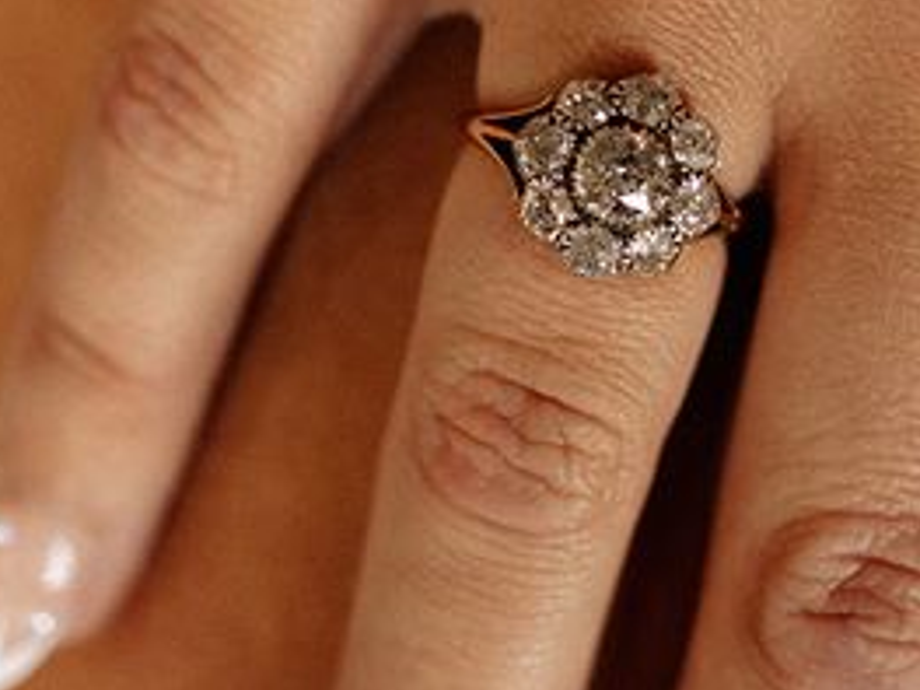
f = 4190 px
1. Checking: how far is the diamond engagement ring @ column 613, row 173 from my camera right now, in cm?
About 27.3 cm.
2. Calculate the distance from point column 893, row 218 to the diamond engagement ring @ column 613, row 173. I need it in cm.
Best guess: 1.9 cm.
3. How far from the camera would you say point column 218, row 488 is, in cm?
Depth: 29.9 cm.
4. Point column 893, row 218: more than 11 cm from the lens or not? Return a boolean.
true
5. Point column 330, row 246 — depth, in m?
Around 0.297 m.
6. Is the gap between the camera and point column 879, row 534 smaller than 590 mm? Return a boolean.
true
